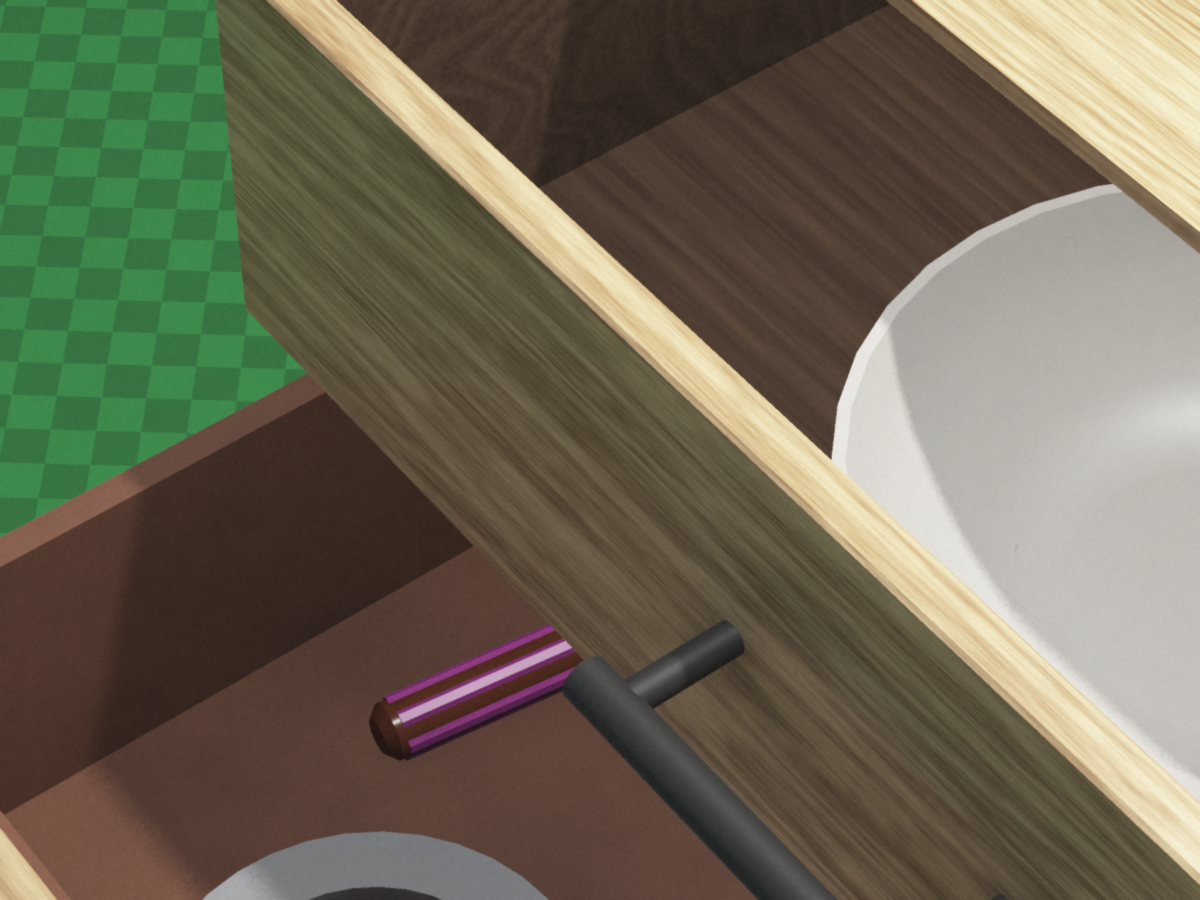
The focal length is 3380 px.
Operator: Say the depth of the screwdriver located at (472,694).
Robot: 0.878 m.
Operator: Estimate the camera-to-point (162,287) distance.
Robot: 1.180 m.
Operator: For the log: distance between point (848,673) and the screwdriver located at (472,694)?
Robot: 0.245 m.
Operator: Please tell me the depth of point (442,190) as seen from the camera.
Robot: 0.696 m.
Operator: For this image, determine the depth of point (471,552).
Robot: 0.930 m.
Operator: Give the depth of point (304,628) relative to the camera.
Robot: 0.904 m.
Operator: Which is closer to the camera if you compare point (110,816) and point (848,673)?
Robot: Point (848,673).
